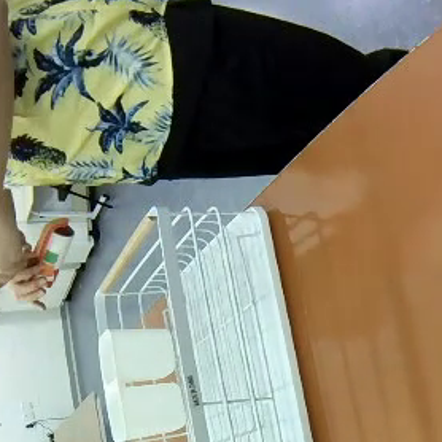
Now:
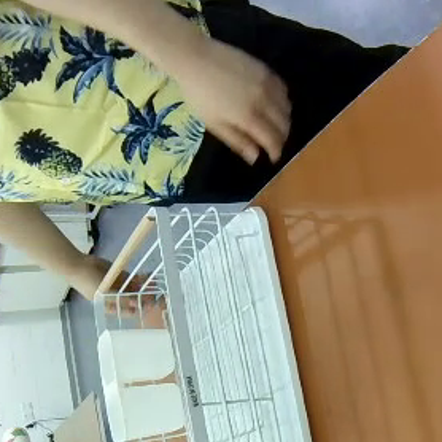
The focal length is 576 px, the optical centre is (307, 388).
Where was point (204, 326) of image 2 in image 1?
[205, 325]
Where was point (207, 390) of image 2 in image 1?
[208, 389]
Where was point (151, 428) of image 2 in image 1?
[152, 428]
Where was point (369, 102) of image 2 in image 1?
[370, 102]
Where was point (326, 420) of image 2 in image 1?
[327, 419]
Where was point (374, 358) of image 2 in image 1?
[374, 357]
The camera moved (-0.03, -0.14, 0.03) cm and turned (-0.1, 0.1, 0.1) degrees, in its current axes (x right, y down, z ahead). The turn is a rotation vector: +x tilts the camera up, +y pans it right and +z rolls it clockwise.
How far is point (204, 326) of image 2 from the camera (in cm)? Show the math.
Same point in image 1: (205, 325)
Lens distortion: small
Without the rotation = (205, 325) rotated by (0.1, -0.1, -0.1) degrees = (204, 324)
Disparity in y = 324 - 326 = -2 px, too small to triangulate
Depth ~ 83.4 cm
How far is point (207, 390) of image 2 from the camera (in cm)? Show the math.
Same point in image 1: (208, 389)
Lens distortion: small
Without the rotation = (208, 389) rotated by (0.1, -0.1, -0.1) degrees = (207, 388)
Disparity in y = 388 - 390 = -2 px, too small to triangulate
Depth ~ 86.3 cm
